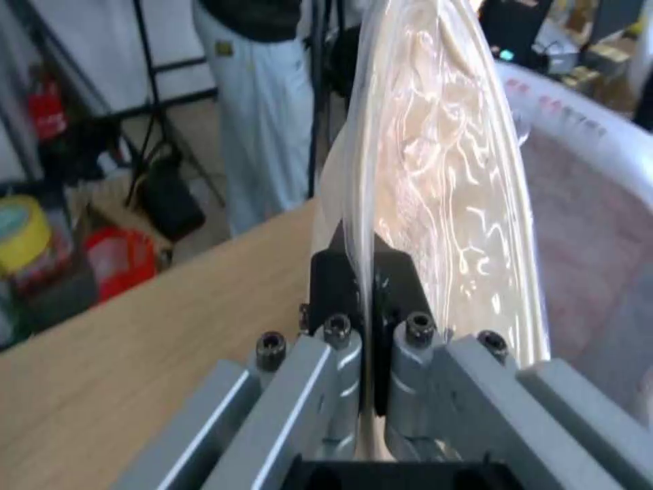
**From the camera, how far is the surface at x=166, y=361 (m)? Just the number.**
0.499

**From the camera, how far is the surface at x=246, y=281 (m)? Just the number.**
0.601

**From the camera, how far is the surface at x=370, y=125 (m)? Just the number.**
0.120

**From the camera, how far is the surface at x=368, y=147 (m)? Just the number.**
0.119

